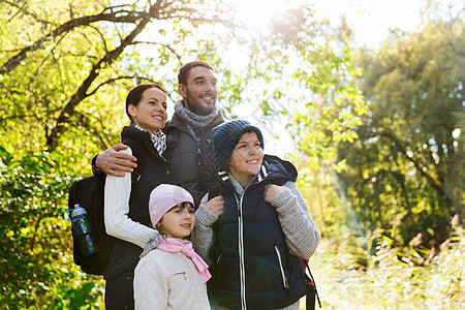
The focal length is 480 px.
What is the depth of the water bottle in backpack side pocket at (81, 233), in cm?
218.6
